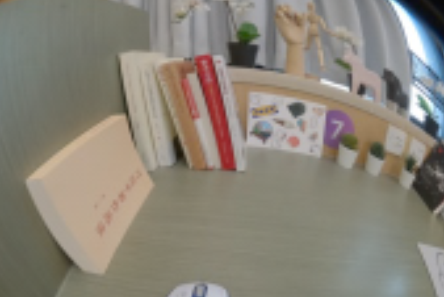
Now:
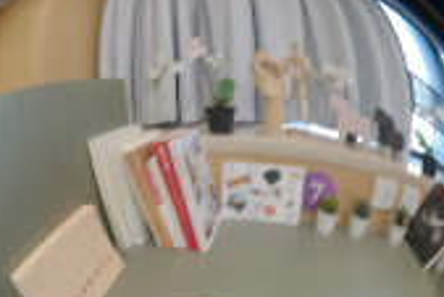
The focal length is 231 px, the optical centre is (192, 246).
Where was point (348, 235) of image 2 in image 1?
[365, 172]
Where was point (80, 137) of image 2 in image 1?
[111, 51]
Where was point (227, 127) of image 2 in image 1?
[250, 63]
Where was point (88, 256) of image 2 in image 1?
[119, 167]
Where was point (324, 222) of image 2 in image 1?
[345, 155]
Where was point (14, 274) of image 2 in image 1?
[31, 176]
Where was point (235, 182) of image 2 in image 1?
[261, 111]
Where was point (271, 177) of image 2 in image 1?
[296, 110]
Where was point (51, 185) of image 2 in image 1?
[82, 85]
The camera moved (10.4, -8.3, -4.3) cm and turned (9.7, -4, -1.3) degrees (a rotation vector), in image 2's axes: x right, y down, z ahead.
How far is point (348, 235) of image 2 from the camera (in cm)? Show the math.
Match in image 1: (365, 172)
Lens distortion: too large to triangulate
Depth ≈ 51.1 cm
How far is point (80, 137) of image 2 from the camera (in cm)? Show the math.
Match in image 1: (111, 51)
Lens distortion: too large to triangulate
Depth ≈ 36.5 cm
